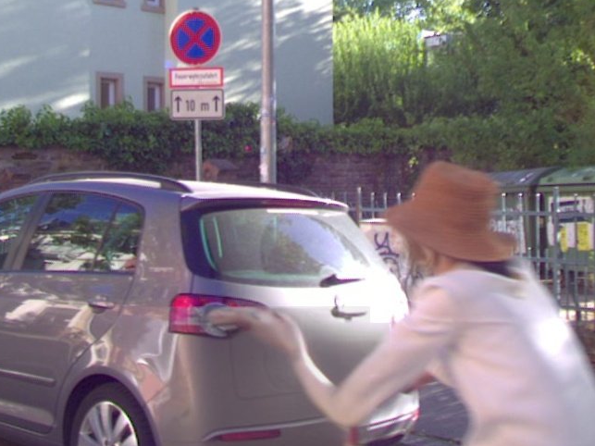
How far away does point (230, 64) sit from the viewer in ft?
78.8

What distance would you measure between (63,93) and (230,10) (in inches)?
211

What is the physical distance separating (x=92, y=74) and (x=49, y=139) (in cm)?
485

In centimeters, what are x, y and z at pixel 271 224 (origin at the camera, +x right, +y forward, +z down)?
(-12, 425, 0)

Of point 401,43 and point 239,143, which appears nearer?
point 239,143

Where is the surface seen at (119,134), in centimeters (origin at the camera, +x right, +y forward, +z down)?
(-352, 1805, -171)

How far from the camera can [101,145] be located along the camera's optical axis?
17.7 meters

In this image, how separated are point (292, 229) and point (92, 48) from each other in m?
18.2

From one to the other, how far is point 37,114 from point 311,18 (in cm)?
1124

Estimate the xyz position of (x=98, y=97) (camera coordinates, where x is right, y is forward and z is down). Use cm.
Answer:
(-473, 2167, -291)

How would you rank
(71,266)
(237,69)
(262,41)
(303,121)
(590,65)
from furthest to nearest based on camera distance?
(237,69)
(303,121)
(590,65)
(262,41)
(71,266)

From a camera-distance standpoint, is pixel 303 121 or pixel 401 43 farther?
pixel 401 43

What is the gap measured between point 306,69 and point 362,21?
5414mm

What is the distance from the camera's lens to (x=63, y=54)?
20.9 metres

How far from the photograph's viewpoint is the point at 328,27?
2686cm

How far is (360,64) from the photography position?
29.0 metres

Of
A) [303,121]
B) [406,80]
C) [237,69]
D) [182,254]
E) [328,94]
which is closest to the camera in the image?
[182,254]

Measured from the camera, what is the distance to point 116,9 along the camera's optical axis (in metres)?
22.0

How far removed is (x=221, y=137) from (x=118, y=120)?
7.86ft

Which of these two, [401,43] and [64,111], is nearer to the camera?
[64,111]

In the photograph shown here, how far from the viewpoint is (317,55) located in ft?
87.0

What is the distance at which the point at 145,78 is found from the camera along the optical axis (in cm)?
2267

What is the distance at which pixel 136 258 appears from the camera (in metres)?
4.20
